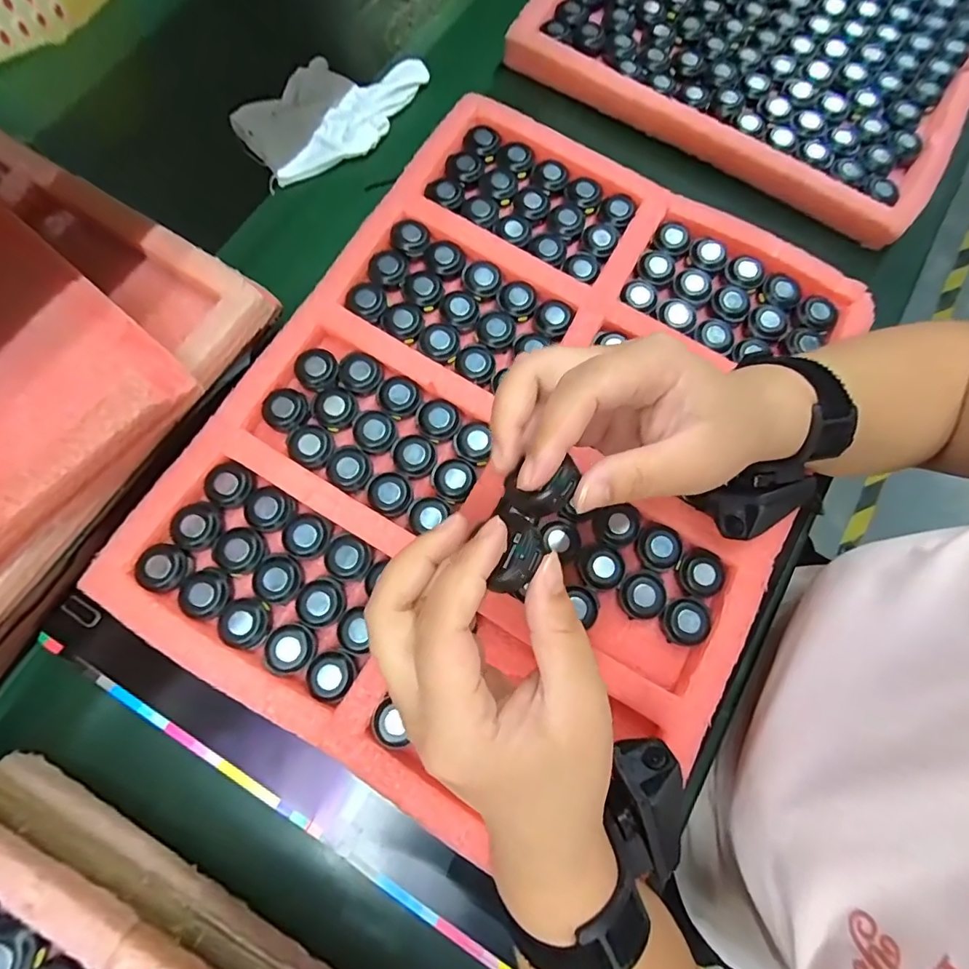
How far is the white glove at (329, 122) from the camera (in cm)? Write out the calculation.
Opposite edges: (262, 163), (420, 59)
Real size ≈ 16.8 cm
Size in pixels = √((420 − 262)² + (163 − 59)²) = 189 px
Focal length ≈ 480 px
Distance from the camera = focal length × real size ÷ size in pixels = 480 × 16.8 ÷ 189 = 42.7 cm
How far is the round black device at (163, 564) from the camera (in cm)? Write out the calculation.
Opposite edges: (134, 566), (193, 566)
Real size ≈ 3.6 cm
Size in pixels = 193 − 134 = 59 px
Distance from the camera = focal length × real size ÷ size in pixels = 480 × 3.6 ÷ 59 = 29.3 cm
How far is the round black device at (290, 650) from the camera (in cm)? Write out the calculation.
Opposite edges: (264, 649), (316, 649)
Real size ≈ 3.1 cm
Size in pixels = 316 − 264 = 52 px
Distance from the camera = focal length × real size ÷ size in pixels = 480 × 3.1 ÷ 52 = 28.6 cm
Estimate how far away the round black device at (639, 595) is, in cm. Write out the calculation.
Opposite edges: (642, 571), (642, 619)
Real size ≈ 3.1 cm
Size in pixels = 619 − 571 = 48 px
Distance from the camera = focal length × real size ÷ size in pixels = 480 × 3.1 ÷ 48 = 31.0 cm
